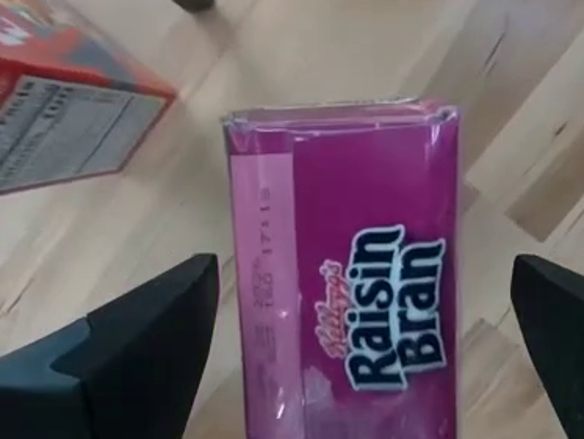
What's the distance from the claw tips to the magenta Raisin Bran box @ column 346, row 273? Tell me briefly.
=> Measured from the fingertips, the magenta Raisin Bran box @ column 346, row 273 is 2.4 cm away.
